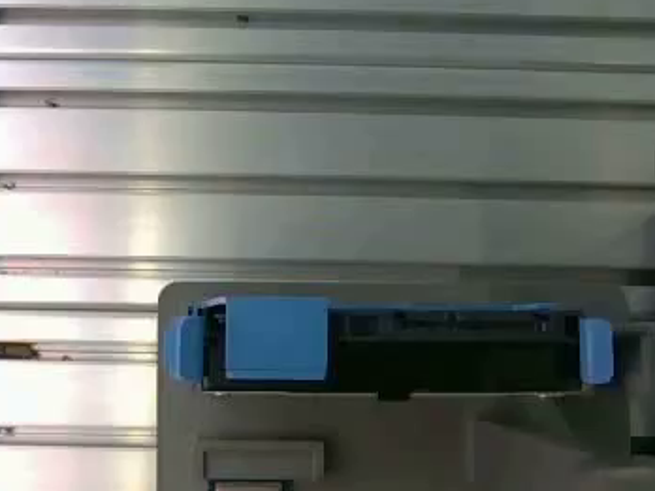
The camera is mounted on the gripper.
the slatted metal table at (324, 74) depth estimate ... 367 mm.
the surface at (70, 420) depth estimate ... 333 mm.
the surface at (23, 399) depth estimate ... 332 mm.
